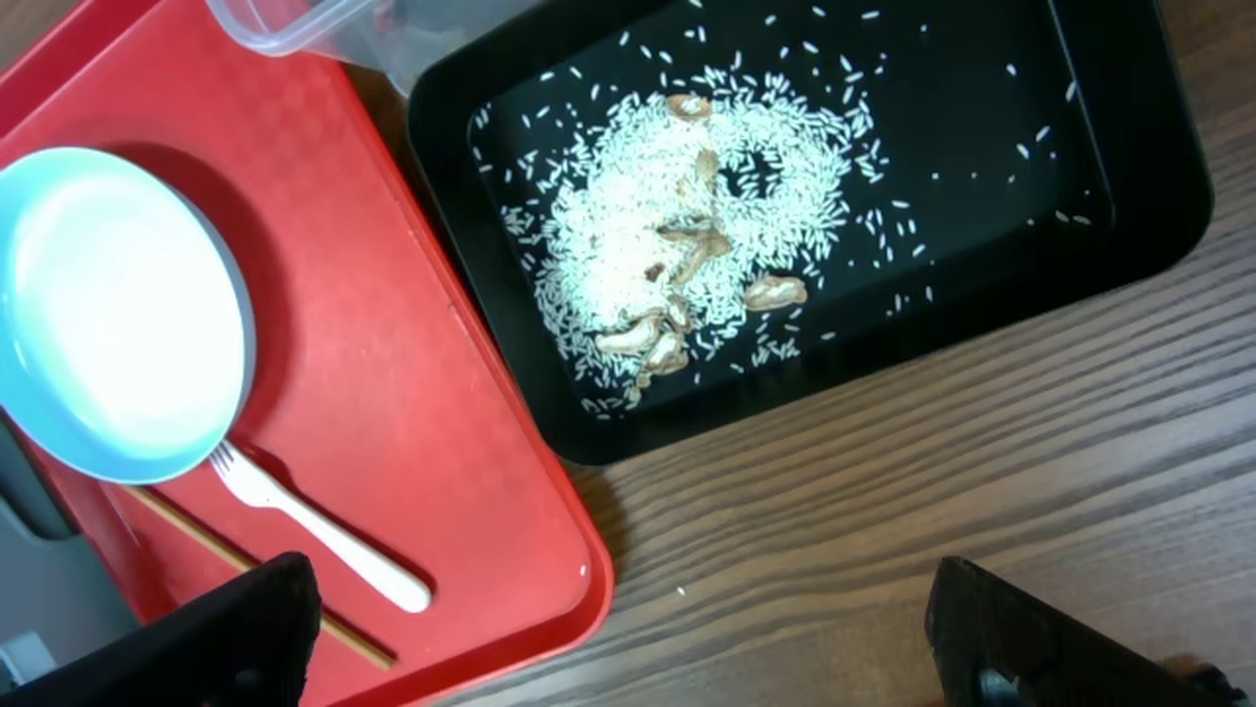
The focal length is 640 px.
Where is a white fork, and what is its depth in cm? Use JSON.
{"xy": [246, 480], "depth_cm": 36.3}
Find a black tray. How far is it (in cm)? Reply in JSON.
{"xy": [1009, 268], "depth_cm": 27.3}
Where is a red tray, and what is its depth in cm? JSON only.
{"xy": [385, 415], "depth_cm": 34.5}
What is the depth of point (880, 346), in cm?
28.2
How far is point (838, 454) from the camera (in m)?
0.30
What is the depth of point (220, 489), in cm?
37.7
